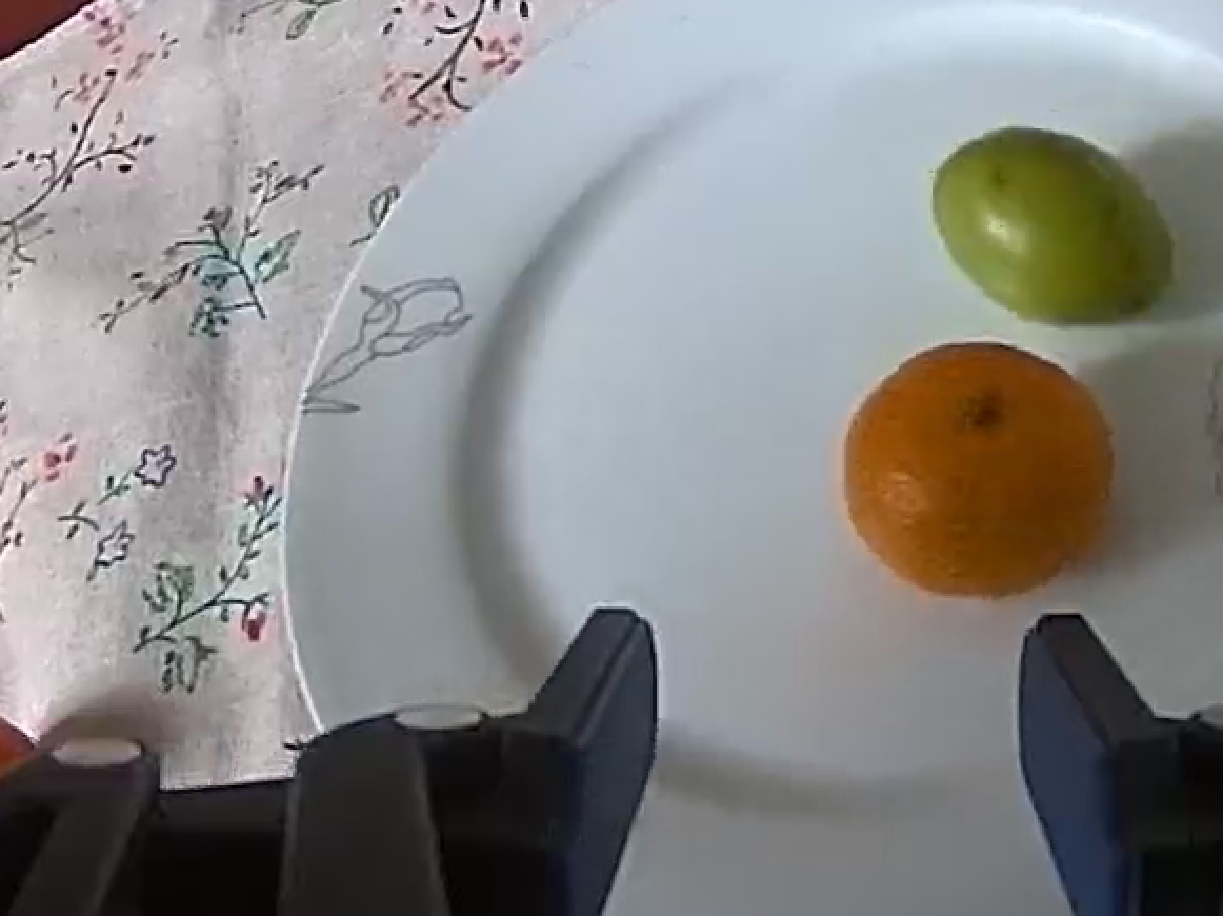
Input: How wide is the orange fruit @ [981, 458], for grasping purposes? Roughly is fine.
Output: 4cm
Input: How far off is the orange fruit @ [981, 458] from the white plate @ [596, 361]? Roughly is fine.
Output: 9cm
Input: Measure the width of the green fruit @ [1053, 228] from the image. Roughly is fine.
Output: 3cm
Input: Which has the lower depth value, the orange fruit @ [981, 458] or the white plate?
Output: The orange fruit
